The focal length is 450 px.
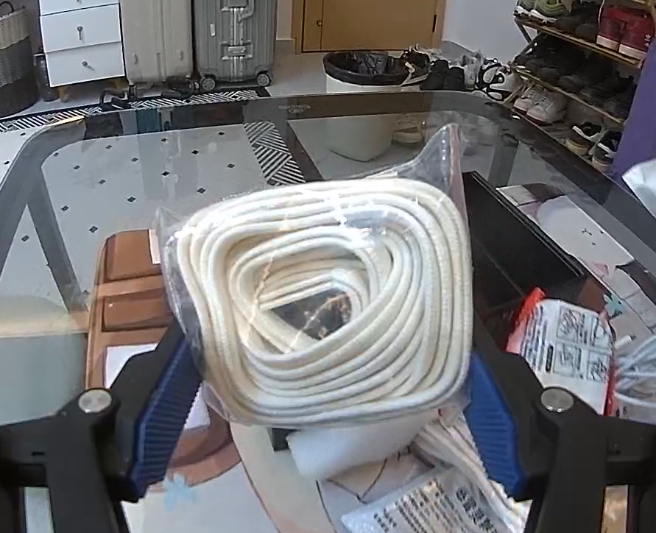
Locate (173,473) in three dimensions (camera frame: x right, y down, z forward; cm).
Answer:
(-7.6, 10.6, 20.1)

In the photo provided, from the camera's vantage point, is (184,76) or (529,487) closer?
(529,487)

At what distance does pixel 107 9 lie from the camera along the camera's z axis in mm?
1429

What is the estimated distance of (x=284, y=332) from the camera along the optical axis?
0.104 meters

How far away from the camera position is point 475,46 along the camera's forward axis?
2.227 m

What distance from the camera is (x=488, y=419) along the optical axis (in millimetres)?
88

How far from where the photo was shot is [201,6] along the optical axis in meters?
1.543

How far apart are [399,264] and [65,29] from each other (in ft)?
6.352

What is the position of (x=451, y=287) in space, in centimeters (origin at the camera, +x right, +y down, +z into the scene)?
(2.7, 0.5, 9.8)

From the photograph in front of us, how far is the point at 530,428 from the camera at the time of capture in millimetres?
77

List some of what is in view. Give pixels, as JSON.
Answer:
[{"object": "glass table", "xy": [51, 175]}]

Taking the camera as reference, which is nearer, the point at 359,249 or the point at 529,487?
the point at 529,487

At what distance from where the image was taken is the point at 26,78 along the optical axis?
60.27 inches

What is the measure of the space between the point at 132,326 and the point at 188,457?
0.330ft

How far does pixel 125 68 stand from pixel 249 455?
72.70 inches

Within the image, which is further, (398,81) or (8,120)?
(8,120)

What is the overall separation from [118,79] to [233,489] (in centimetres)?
193.2

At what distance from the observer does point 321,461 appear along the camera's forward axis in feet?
0.619
